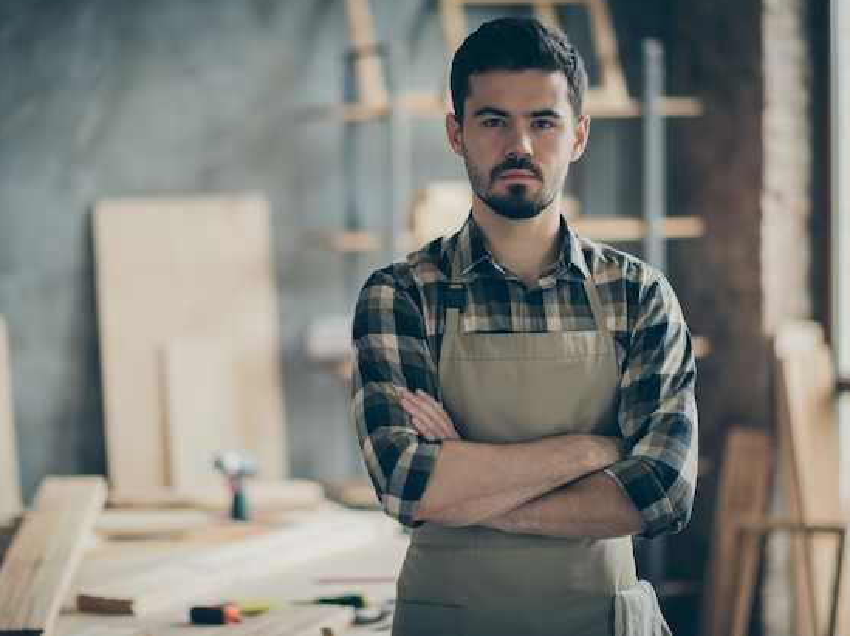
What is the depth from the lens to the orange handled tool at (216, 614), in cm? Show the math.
Edges: (189, 617), (242, 612)
Physical size across the view ≈ 10.5 cm
Size in pixels = √((242 - 189)² + (617 - 612)²) = 53 px
Focal length ≈ 1280 px
Distance = focal length × physical size / size in pixels = 1280 × 10.5 / 53 = 253.6 cm
